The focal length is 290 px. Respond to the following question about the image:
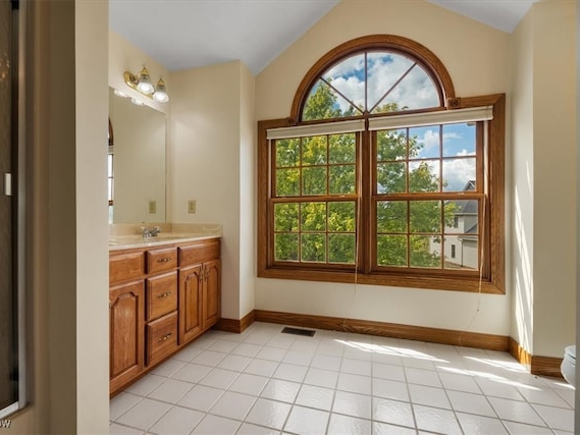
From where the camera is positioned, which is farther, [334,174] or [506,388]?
[334,174]

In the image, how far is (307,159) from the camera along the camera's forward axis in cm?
278

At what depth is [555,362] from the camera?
76.1 inches

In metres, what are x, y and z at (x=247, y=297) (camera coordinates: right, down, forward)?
(-0.41, 0.77, 2.70)

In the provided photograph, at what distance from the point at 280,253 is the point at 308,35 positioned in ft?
6.90

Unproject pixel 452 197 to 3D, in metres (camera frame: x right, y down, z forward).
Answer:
(1.33, -0.17, 2.40)

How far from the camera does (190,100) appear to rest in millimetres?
2702

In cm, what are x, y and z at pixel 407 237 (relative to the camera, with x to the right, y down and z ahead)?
(102, 18, 254)

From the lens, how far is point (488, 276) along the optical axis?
2341mm

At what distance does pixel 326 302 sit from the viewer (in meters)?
2.65

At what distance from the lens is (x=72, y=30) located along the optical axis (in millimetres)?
1018

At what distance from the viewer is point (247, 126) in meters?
2.69

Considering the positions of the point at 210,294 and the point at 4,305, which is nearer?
the point at 4,305

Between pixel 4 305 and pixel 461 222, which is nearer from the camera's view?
pixel 4 305

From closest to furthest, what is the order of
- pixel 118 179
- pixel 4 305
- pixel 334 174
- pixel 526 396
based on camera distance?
pixel 4 305, pixel 526 396, pixel 118 179, pixel 334 174

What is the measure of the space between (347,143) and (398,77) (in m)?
0.70

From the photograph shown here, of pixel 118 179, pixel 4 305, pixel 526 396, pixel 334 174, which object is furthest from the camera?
pixel 334 174

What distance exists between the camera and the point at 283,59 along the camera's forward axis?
278cm

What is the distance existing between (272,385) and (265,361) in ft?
1.01

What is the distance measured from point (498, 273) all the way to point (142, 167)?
10.0 feet

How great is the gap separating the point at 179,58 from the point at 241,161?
3.56ft

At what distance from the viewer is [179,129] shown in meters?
2.72

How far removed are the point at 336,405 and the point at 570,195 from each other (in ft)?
6.48
